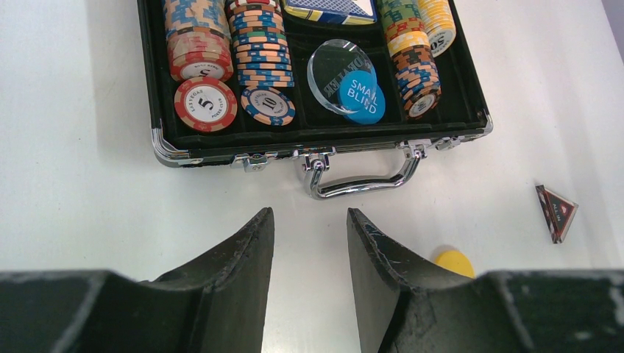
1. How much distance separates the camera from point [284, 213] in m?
Point [284, 213] appears at a camera distance of 0.239 metres.
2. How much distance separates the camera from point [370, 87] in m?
Point [370, 87] appears at a camera distance of 0.277 metres.
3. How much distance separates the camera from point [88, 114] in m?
Point [88, 114] appears at a camera distance of 0.199 metres.
